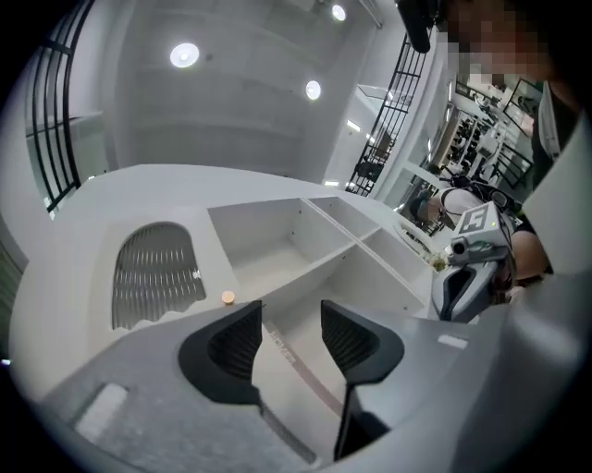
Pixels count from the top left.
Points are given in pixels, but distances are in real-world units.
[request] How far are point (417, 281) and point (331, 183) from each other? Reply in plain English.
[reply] Around 19.0 ft, point to point.
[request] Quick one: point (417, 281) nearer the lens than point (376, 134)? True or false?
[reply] True.
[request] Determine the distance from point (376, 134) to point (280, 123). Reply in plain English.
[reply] 10.4 ft or so.
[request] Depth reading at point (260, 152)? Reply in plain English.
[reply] Depth: 13.0 ft.
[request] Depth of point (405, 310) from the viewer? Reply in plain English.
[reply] Depth: 1.2 ft.
